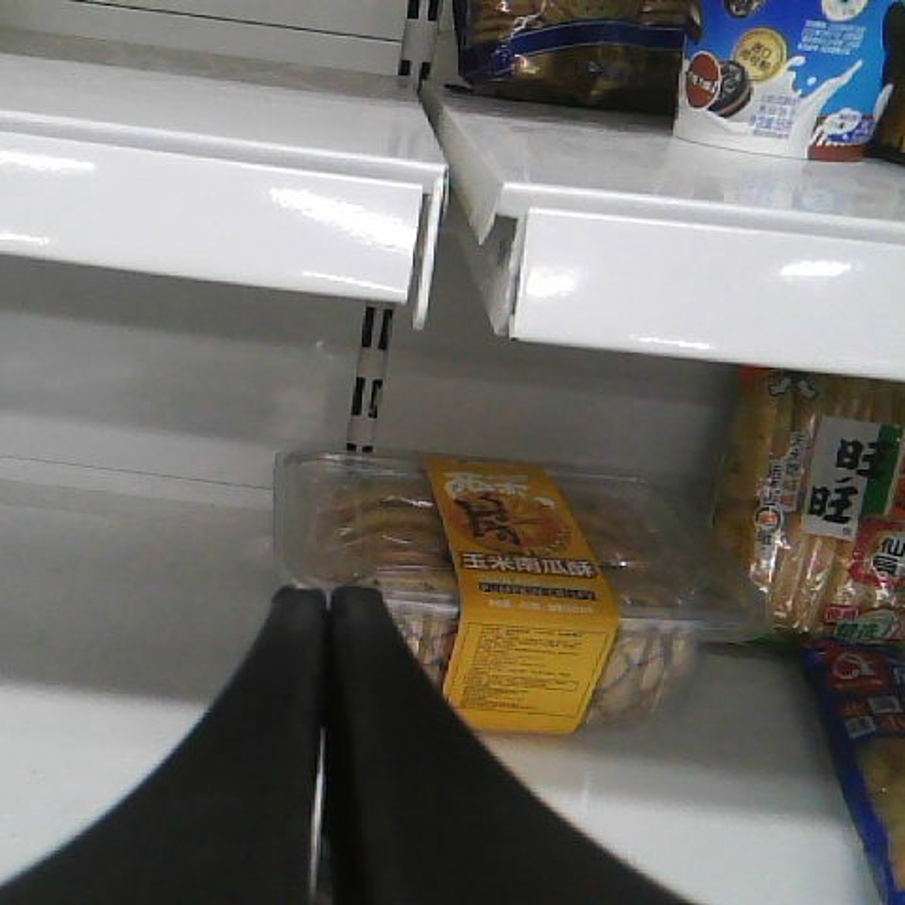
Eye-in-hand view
Q1. What's the span of the yellow label at x=540, y=604 along its longest direction, in centimeters? Round it.
A1. 15

